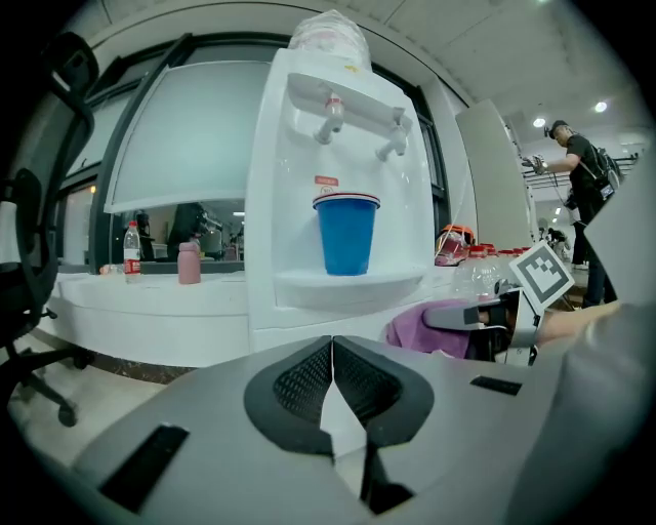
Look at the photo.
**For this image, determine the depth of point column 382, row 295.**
19.1 cm

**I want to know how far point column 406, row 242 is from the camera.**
25.0 cm

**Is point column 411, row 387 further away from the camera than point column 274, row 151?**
no

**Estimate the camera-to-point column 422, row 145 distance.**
23.6 cm

